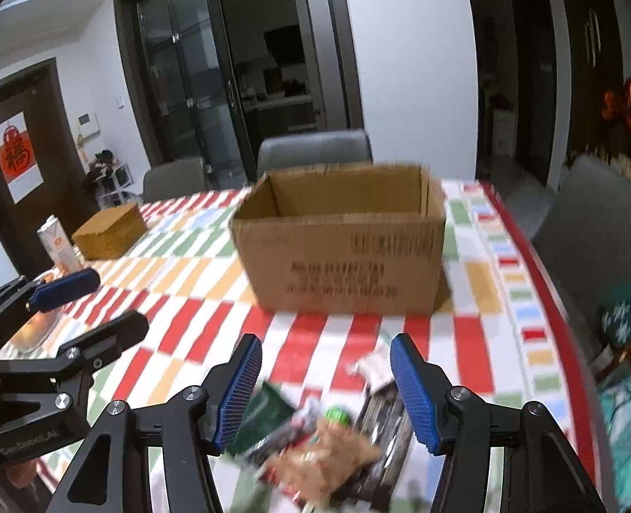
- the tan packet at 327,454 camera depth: 17.6 centimeters.
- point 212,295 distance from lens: 43.9 centimeters.
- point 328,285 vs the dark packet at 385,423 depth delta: 10.1 centimeters.
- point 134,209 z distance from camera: 67.2 centimeters.
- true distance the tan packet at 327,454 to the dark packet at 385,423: 7.4 centimeters.
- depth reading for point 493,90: 253.5 centimeters.
